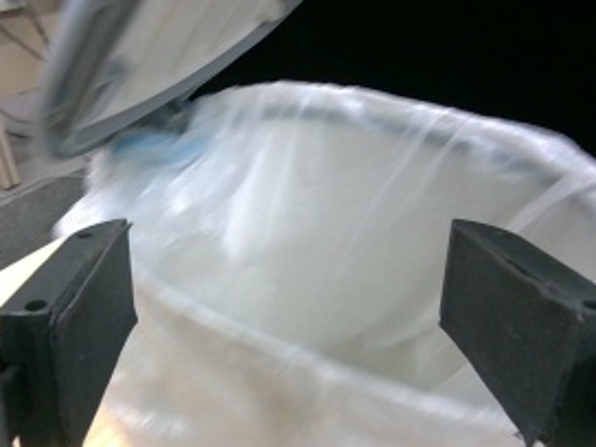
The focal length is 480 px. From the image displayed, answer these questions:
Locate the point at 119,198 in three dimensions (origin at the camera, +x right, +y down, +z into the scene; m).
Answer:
(-0.072, -0.010, 0.186)

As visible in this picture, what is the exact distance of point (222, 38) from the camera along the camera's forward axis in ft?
0.739

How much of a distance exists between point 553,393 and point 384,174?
0.721 ft

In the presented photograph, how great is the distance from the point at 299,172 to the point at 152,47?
14.1 cm

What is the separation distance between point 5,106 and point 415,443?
7.641 ft

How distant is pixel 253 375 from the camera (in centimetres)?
13.9

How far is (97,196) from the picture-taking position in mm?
182

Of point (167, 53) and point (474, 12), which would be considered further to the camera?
point (474, 12)

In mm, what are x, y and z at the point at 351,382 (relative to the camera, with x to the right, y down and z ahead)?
(14, 41, 127)

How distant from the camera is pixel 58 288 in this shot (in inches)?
2.75

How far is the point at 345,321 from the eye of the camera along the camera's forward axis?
31.7cm

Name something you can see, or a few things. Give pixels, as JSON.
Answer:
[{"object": "clear plastic bag", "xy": [356, 204]}]

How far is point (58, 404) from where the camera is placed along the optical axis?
67mm

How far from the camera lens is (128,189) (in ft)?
0.624

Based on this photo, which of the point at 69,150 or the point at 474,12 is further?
the point at 474,12

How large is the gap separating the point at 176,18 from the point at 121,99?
1.45 inches

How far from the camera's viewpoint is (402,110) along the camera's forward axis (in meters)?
0.273

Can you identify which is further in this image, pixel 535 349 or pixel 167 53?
pixel 167 53
